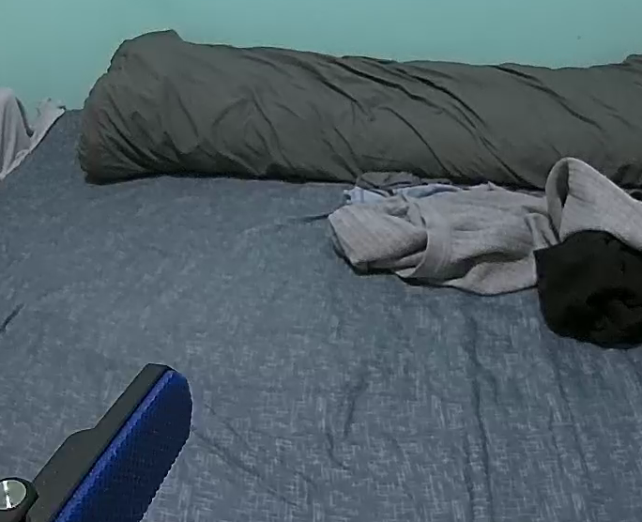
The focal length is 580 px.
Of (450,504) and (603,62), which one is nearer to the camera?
(450,504)

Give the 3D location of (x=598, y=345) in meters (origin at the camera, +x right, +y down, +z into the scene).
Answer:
(0.370, 0.123, 0.716)

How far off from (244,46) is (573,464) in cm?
115.5

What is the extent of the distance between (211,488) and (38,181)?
2.952 feet

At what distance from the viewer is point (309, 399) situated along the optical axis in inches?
26.86

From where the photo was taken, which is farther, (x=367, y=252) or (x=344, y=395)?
(x=367, y=252)

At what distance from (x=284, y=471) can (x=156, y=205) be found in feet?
2.135

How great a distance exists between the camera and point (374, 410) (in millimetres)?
663

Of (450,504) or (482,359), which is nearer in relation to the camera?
(450,504)

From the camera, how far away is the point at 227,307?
839 mm

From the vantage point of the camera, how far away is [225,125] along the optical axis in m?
1.103

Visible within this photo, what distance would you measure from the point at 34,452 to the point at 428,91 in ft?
3.189

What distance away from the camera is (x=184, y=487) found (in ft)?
1.889

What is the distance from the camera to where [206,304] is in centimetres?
84.2

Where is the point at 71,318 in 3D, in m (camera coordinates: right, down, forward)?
(-0.380, 0.093, 0.819)

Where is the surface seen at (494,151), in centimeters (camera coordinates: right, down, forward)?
(33.2, -21.0, 106.5)

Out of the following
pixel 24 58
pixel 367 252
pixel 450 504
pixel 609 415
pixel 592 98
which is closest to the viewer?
pixel 450 504

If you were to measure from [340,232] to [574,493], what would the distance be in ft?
1.685

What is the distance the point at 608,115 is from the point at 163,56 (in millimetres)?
945

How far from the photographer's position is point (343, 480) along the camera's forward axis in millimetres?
583

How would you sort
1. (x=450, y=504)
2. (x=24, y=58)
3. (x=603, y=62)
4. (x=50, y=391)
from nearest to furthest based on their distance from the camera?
(x=450, y=504) → (x=50, y=391) → (x=603, y=62) → (x=24, y=58)

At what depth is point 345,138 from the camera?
1.095 m

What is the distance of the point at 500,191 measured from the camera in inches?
40.76
